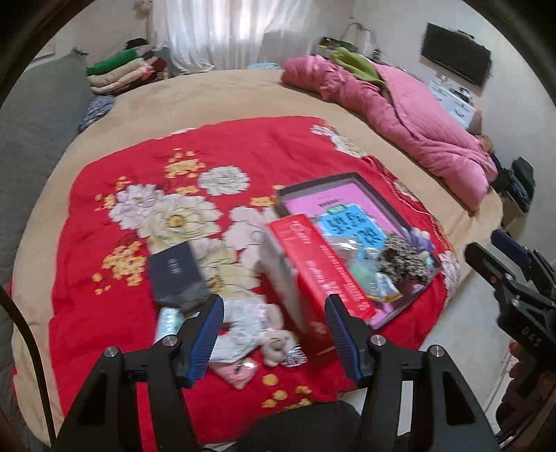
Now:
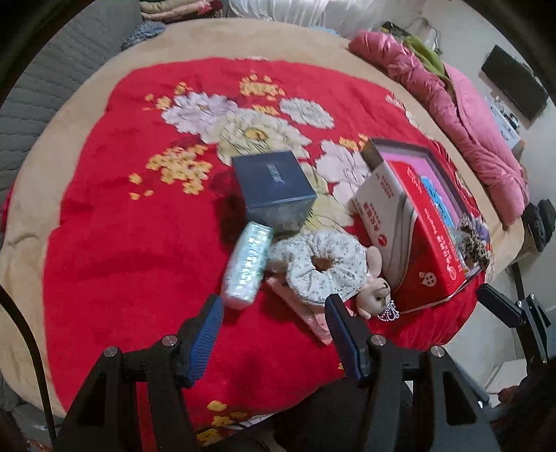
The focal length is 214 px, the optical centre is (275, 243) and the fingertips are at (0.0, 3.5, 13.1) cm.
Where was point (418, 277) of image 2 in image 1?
[312, 326]
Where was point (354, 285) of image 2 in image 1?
[247, 343]
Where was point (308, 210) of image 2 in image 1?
[217, 284]
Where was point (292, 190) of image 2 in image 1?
[186, 279]
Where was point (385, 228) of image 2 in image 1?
[281, 285]
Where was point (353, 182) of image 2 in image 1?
[261, 243]
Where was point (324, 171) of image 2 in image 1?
[232, 241]
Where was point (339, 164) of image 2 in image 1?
[247, 229]
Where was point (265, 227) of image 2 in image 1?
[174, 309]
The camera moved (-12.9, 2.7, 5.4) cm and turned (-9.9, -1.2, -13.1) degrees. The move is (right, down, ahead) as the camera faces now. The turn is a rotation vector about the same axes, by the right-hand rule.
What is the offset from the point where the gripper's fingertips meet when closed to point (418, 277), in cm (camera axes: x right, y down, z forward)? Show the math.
Match in image 1: (312, 326)
Lens distortion: too large to triangulate
Depth ≈ 19.8 cm
Right of the camera ≈ 16.0 cm
Down from the camera ≈ 3.8 cm
Offset = (right, down, depth) - fingertips = (16.0, 3.8, 19.8) - (0.0, 3.5, 13.1) = (16.0, 0.3, 6.7) cm
Is that point where the fingertips would close? no
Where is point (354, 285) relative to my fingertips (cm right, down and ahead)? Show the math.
Match in image 1: (247, 343)
Lens distortion: too large to triangulate
Depth ≈ 20.1 cm
Right of the camera ≈ 7.9 cm
Down from the camera ≈ 4.2 cm
Offset = (right, down, depth) - fingertips = (7.9, 4.2, 20.1) - (0.0, 3.5, 13.1) = (7.9, 0.7, 7.0) cm
Is that point where the fingertips would close? no
